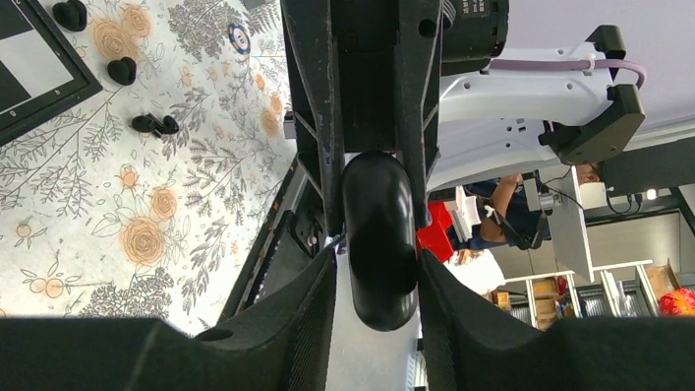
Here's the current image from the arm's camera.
Would you say the black earbud located at (146,123) is less than 0.14 m from the gripper's fingertips? Return a boolean.
False
Would moving the gripper 0.1 m in its pointing direction leave it still before the board located at (30,81)? Return a boolean.
True
Figure out whether the board located at (30,81) lies left or right of the hand.
left
